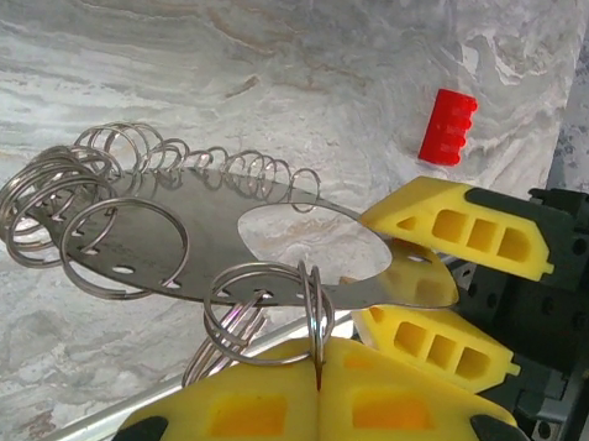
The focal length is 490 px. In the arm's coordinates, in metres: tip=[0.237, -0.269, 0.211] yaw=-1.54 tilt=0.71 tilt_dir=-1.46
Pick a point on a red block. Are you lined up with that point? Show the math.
Red block: pixel (448, 124)
Where the gripper would land if lowered straight down: (51, 137)
Offset right in the image ~ 0.301 m
Offset up in the image ~ -0.043 m, after correcting for the viewing angle (in raw pixels, the point is above the landing spot)
Image right, in the arm's axes = (cos(yaw), sin(yaw)) = (cos(-1.54), sin(-1.54)) = (0.031, -1.000)
Image up, in the arm's axes = (-sin(yaw), cos(yaw)) = (1.000, 0.031)
Move = offset right * image right + offset up * image up = 0.301 * (0.031, -1.000) + (-0.043) * (1.000, 0.031) = (-0.034, -0.302) m
Target = tip + move = (0.237, -0.269) + (-0.034, -0.302) = (0.203, -0.571) m
Length of the move = sqrt((-0.034)**2 + (-0.302)**2) = 0.304 m
Lined up (within 0.02 m)? 0.304 >= 0.02, so no
